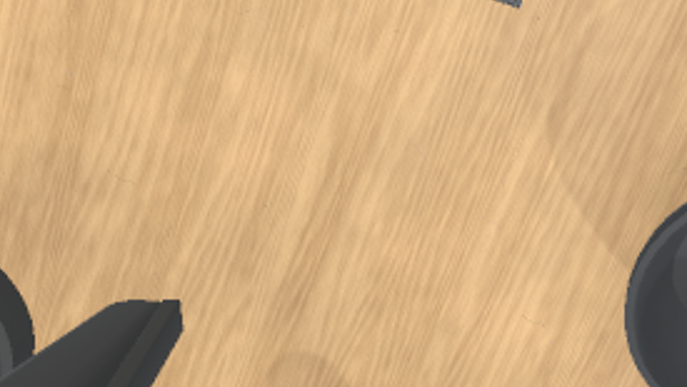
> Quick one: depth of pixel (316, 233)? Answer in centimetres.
35.3 centimetres
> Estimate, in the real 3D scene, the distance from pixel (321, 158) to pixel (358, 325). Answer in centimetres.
7.4 centimetres
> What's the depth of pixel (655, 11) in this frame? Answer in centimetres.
29.5 centimetres
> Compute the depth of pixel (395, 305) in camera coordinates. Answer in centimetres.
36.0 centimetres
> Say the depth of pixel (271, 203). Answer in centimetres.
35.1 centimetres
